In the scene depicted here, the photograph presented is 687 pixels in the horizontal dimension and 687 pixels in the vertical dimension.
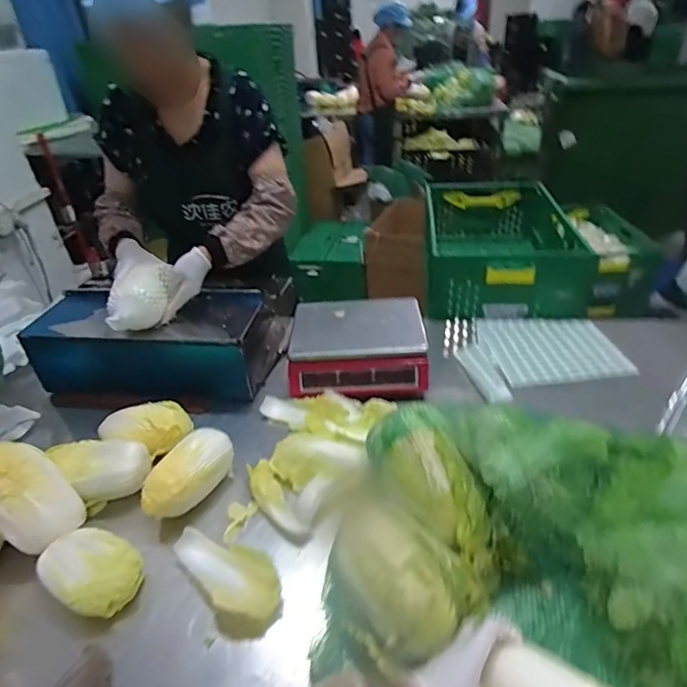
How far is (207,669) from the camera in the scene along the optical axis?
597 millimetres

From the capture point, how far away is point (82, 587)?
63.5 centimetres

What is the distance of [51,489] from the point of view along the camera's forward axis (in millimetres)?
731

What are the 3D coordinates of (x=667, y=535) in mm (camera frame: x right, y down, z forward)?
(394, 234, 556)

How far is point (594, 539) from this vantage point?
0.612m

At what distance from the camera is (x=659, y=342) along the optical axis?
4.227 ft

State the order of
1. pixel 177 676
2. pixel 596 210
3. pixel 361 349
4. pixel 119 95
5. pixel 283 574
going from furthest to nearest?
pixel 596 210 → pixel 119 95 → pixel 361 349 → pixel 283 574 → pixel 177 676

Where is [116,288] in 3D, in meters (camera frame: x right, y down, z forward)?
(-0.457, -0.111, 0.964)

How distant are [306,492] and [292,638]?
21.8cm

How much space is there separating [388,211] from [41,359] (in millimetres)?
1940

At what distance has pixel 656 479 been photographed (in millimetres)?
607

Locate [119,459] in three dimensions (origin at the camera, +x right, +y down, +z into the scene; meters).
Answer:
(-0.370, 0.192, 0.787)

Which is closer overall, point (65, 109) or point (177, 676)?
point (177, 676)

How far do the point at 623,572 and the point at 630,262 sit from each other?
1.594 m

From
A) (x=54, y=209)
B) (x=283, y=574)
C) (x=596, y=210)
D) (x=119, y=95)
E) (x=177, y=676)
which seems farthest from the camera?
(x=596, y=210)

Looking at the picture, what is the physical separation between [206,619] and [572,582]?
503mm

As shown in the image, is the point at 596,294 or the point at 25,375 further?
the point at 596,294

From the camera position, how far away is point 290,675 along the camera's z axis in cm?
59.1

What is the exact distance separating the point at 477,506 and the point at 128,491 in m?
0.568

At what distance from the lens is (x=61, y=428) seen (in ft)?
3.349

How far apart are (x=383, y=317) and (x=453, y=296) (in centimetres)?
27.9

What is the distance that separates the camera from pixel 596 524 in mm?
617

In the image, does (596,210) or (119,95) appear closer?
(119,95)
